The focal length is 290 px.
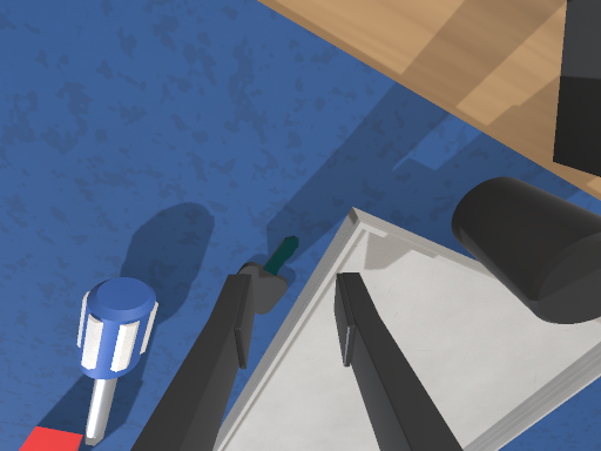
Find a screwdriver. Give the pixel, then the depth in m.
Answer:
(113, 341), 0.118 m

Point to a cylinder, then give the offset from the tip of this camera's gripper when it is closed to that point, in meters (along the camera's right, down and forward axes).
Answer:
(534, 247), offset (0.074, -0.023, -0.040)

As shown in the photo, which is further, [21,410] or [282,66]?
[21,410]

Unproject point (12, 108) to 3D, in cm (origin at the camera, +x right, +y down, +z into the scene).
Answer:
(-10.0, -4.0, 10.0)

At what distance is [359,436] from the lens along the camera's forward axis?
0.204 metres

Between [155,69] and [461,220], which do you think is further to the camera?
[461,220]

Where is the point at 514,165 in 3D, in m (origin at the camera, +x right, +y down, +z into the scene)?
(0.089, -0.025, 0.120)

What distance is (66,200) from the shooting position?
11.6cm

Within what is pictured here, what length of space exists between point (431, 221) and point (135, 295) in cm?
13.3

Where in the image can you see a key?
(269, 277)

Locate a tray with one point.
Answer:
(438, 332)

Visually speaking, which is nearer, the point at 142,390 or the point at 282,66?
the point at 282,66

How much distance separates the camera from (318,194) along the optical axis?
0.121 metres

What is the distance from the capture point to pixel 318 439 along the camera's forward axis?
20.3 cm

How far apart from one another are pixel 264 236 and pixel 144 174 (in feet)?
0.176

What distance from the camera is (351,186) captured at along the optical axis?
12.0cm

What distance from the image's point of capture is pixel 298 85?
10.2 cm

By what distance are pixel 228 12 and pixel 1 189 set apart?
0.361ft

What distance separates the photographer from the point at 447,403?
0.192 metres

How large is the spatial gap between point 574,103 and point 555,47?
2.1 centimetres

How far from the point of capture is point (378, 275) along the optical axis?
13.9 centimetres
